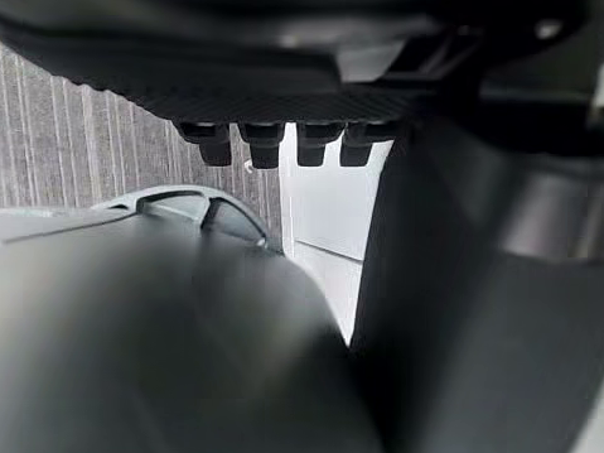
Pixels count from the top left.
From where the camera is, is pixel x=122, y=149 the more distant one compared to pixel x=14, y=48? Yes
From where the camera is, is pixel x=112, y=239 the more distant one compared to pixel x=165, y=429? Yes
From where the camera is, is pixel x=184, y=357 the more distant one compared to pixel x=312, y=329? No
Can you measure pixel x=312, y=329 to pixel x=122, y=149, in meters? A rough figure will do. Roughly 0.53 meters
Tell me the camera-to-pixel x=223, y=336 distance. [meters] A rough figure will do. Roughly 0.07 meters
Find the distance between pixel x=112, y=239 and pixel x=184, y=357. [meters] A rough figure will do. Roughly 0.04 meters
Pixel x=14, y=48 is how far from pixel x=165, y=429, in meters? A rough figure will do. Roughly 0.06 meters
